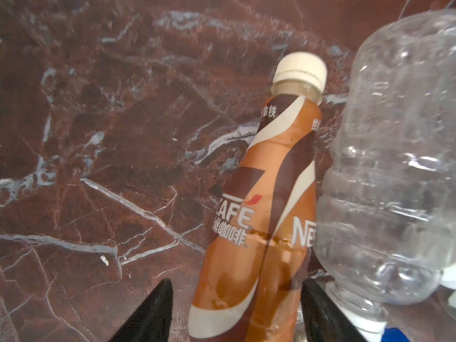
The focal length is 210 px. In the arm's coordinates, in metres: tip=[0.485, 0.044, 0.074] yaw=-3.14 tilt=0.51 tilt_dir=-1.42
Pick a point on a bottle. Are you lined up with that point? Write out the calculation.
Bottle: at (243, 310)
Where the gripper would land: (235, 293)
Gap right in the picture ≈ 0.004 m
Gap up in the picture ≈ -0.006 m
Picture right, in the arm's axes = (cos(yaw), sin(yaw)) = (cos(-3.14), sin(-3.14)) = (-1.000, -0.002)
Picture up, in the arm's axes = (-sin(yaw), cos(yaw)) = (0.002, -1.000)
Move = gap right × picture right + gap up × picture up = 0.004 × (-1.000, -0.002) + (-0.006) × (0.002, -1.000) = (-0.004, 0.006) m
Goal = tip + move = (0.485, 0.044) + (-0.004, 0.006) = (0.481, 0.050) m
Distance to move = √((-0.004)² + 0.006²) = 0.007 m
Lined up (within 0.02 m)? 0.007 < 0.02, so yes
